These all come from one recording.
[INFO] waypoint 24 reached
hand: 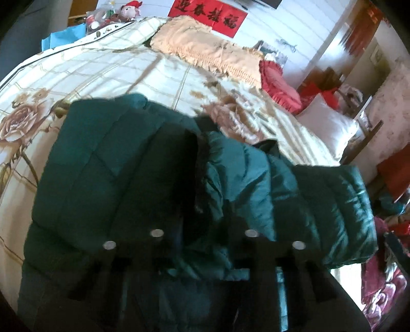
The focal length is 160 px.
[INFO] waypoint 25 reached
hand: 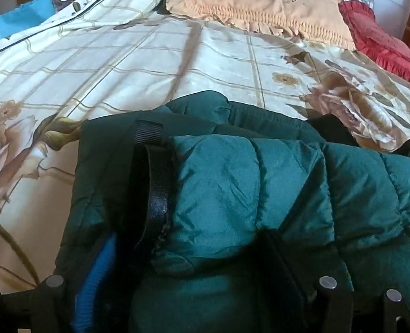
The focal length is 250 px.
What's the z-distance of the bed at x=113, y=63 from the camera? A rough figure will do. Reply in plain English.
That's 0.33 meters.
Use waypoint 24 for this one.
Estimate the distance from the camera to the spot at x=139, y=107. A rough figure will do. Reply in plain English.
Estimated at 0.20 meters.
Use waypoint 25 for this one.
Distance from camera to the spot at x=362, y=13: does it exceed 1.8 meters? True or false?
False
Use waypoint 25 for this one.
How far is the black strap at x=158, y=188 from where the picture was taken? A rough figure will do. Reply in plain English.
Its depth is about 0.09 meters.
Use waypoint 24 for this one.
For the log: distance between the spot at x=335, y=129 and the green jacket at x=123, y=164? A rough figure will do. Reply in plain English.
Roughly 1.00 meters.
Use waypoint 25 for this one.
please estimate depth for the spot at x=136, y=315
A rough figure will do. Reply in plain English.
That's 0.08 meters.
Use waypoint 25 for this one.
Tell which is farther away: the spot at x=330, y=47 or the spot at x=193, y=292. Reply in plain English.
I think the spot at x=330, y=47.
